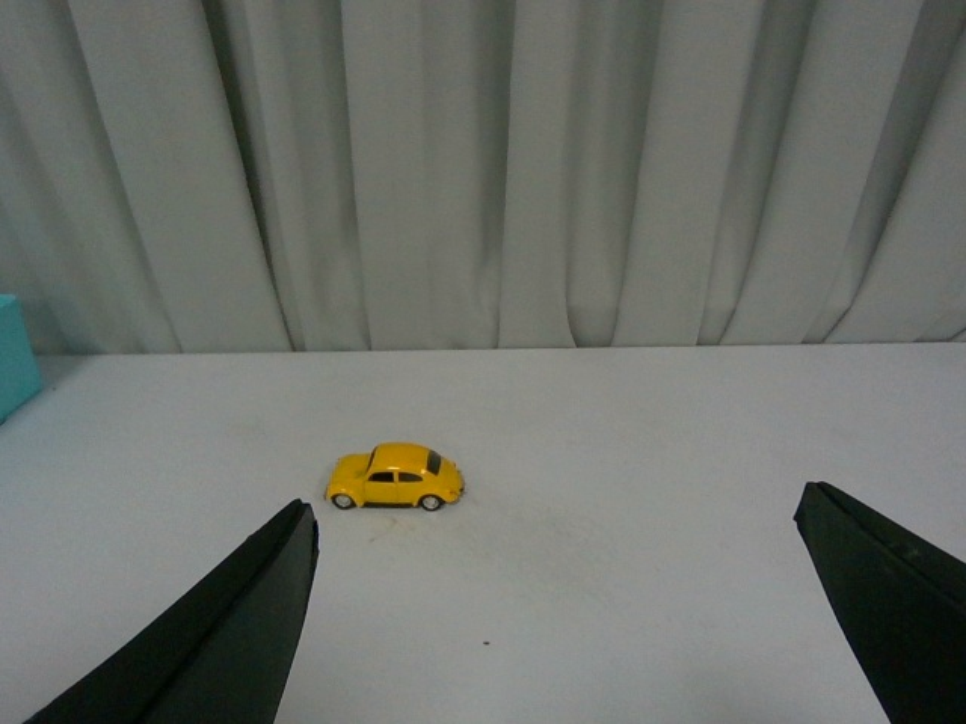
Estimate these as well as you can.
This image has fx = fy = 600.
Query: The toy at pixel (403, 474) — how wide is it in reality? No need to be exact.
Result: 5 centimetres
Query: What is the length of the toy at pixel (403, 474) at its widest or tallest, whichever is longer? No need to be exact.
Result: 10 centimetres
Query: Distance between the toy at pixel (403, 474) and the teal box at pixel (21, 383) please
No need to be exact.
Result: 45 centimetres
